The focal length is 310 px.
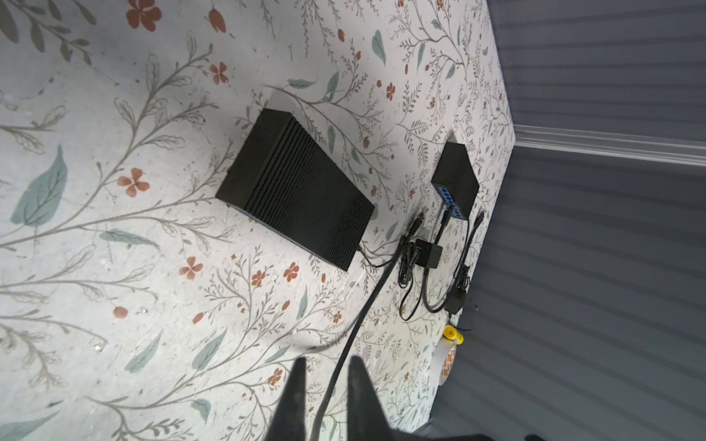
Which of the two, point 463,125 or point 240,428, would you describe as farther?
point 463,125

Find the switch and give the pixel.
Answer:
(296, 196)

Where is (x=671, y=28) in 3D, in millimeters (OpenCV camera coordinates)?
(453, -260, 465)

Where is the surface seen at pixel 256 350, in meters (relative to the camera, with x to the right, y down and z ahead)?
(-0.082, 0.102, 0.260)

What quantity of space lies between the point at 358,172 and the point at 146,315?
213mm

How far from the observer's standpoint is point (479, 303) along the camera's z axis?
2.736 feet

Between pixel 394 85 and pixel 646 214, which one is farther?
pixel 646 214

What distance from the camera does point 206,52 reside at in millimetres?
163

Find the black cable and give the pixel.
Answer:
[367, 306]

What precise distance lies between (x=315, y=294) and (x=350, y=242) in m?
0.064

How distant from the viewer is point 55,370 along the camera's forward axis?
0.147 m

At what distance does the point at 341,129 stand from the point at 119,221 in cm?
18.4

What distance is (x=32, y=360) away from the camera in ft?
0.453

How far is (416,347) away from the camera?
595 millimetres

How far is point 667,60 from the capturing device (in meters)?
0.517

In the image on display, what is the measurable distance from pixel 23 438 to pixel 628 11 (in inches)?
29.36

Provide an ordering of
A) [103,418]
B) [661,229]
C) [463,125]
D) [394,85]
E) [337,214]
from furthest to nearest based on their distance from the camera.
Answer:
[661,229]
[463,125]
[394,85]
[337,214]
[103,418]

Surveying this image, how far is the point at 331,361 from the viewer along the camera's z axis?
0.364m

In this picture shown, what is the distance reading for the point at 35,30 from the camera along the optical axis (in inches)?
4.28
